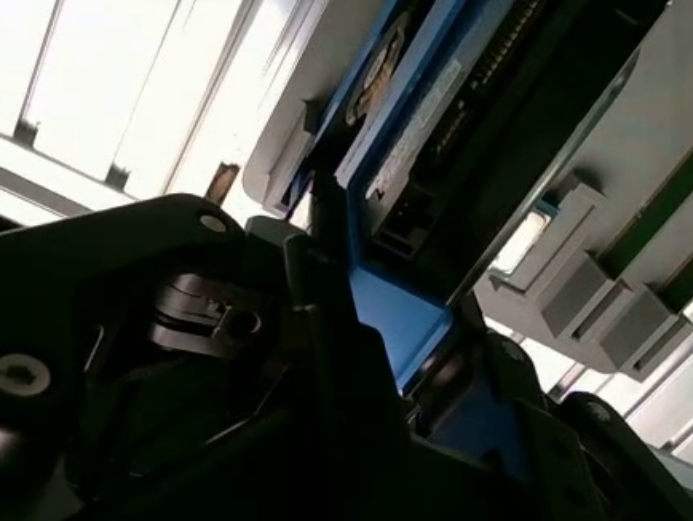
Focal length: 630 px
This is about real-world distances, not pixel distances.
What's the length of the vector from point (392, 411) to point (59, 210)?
23.3 centimeters

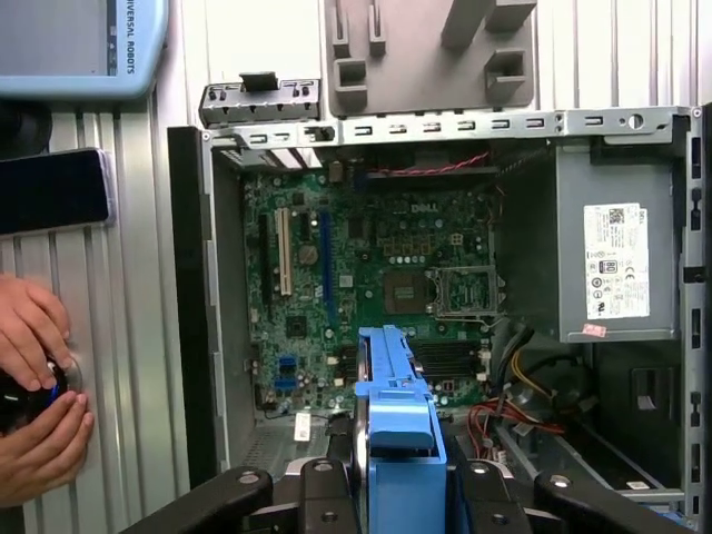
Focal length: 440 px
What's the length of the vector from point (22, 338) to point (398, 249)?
38.3 centimeters

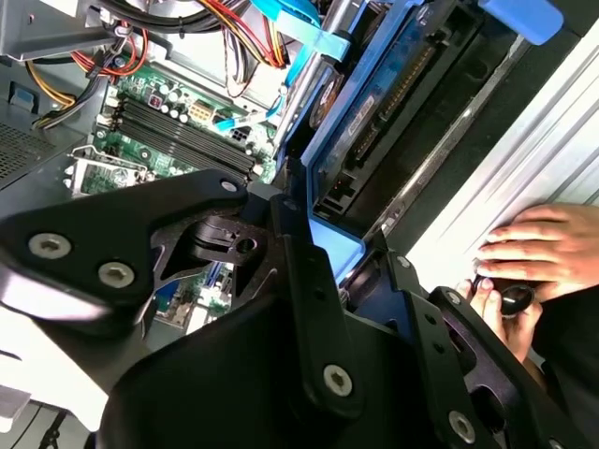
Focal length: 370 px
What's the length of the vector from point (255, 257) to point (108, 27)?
26.5 centimeters

